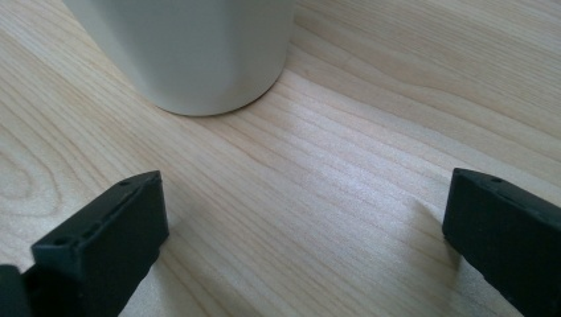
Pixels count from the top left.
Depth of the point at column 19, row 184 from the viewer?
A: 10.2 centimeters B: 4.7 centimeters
A
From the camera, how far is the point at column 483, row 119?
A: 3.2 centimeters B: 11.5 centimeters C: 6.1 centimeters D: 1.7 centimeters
B
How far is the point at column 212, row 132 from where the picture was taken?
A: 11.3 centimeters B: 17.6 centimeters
A
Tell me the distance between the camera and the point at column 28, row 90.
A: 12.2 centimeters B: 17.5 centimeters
A
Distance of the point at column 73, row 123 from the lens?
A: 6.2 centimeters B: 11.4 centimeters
B
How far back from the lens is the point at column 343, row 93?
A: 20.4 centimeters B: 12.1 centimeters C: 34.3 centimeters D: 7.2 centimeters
B
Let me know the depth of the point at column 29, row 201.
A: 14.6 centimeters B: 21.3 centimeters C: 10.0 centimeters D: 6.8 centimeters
C
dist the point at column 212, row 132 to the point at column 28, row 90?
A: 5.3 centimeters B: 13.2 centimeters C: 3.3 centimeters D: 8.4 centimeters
D
